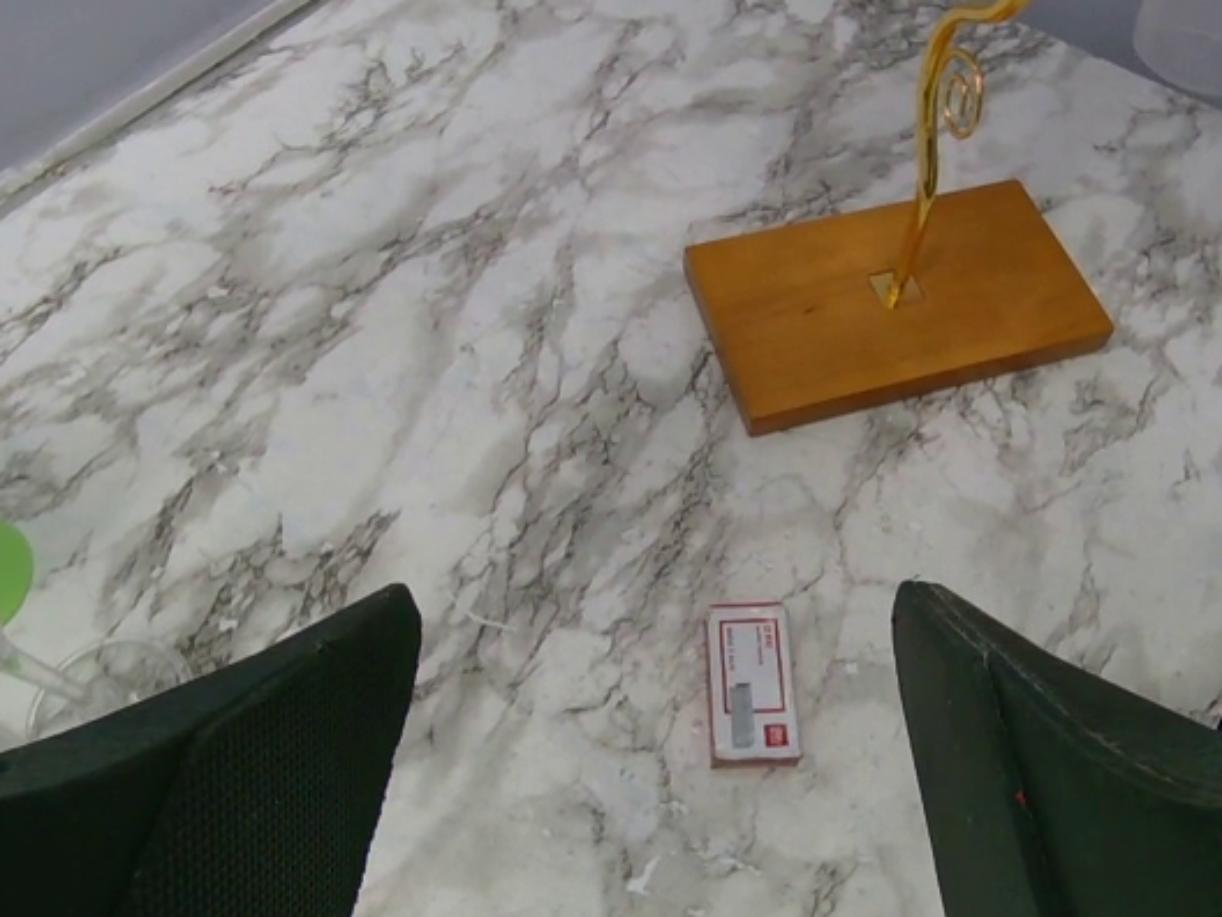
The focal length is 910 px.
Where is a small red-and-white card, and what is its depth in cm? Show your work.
Position in the image: (751, 677)
Edge pixels: (748, 606), (756, 763)
Span in the image = sqrt((756 - 748)**2 + (763 - 606)**2) = 157 px
True span ~ 7.0 cm
Distance = focal length * true span / span in the image = 910 * 7.0 / 157 = 40.6 cm
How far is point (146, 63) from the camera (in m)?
0.594
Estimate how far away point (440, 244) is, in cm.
53.1
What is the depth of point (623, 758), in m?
0.395
